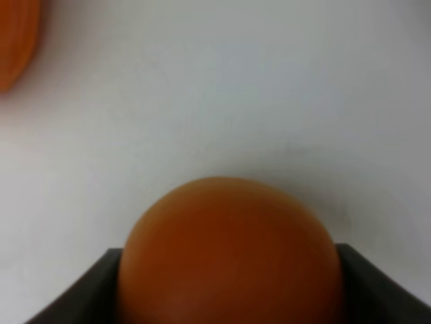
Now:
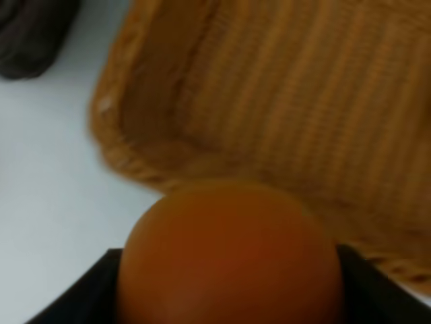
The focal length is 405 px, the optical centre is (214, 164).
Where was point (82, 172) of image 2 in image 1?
[300, 58]
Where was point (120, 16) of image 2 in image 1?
out of view
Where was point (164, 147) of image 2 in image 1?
out of view
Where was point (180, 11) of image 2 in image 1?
out of view
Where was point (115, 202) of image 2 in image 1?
[350, 123]
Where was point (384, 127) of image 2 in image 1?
out of view
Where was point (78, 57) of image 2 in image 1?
out of view
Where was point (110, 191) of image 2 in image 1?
[345, 102]
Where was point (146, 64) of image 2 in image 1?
out of view
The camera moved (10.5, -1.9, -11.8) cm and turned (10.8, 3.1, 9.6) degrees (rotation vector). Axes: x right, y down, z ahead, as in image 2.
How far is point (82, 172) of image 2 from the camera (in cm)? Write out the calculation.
Same point in image 1: (300, 58)
Lens distortion: small
Corrected for the turn = (300, 58) rotated by (-10.8, -3.1, -9.6) degrees = (263, 126)
Disparity in x = 263 - 82 = 181 px
Pixels from centre = 263 - 214 = 49 px
Depth = (focal length * move right - pixels from centre * move ahead) / disparity = (405 * 10.5 - 49 * (-11.8)) / 181 = (4252.5 - (-578.2)) / 181 = 4830.7 / 181 = 26.7 cm
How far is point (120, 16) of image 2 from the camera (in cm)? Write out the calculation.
Same point in image 1: out of view, so can't triangulate
Estimated depth ~ 28.0 cm
